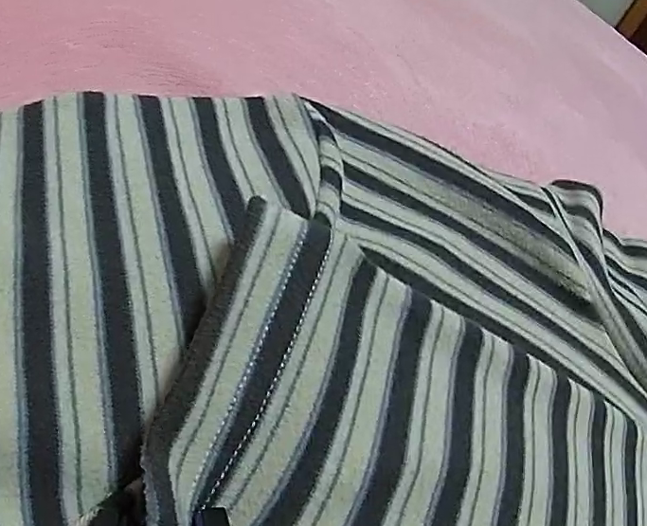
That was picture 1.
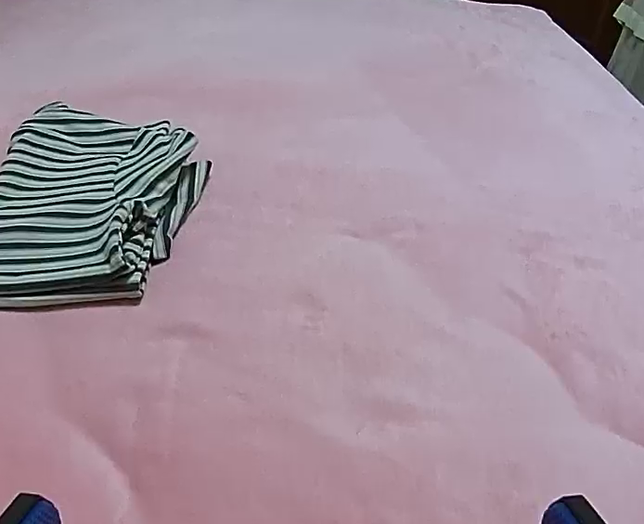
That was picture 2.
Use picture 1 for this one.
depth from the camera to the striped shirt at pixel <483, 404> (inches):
6.1
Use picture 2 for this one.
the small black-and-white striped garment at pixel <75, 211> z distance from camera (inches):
20.8
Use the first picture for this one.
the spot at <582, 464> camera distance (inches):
6.4
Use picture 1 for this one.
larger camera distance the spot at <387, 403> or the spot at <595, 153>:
spot at <595, 153>
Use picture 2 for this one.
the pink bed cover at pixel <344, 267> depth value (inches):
21.7
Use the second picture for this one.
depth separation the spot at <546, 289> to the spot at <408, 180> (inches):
5.3
